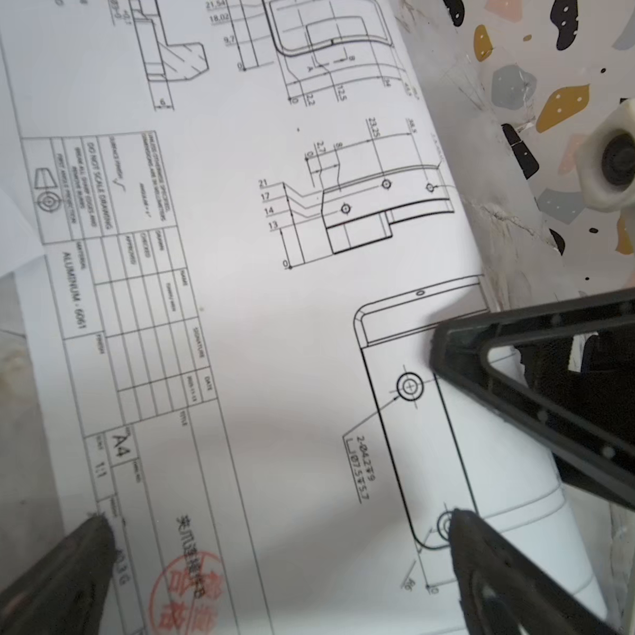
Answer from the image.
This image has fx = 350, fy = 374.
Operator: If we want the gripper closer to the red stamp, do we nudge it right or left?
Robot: left
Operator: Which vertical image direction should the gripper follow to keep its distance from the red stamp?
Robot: up
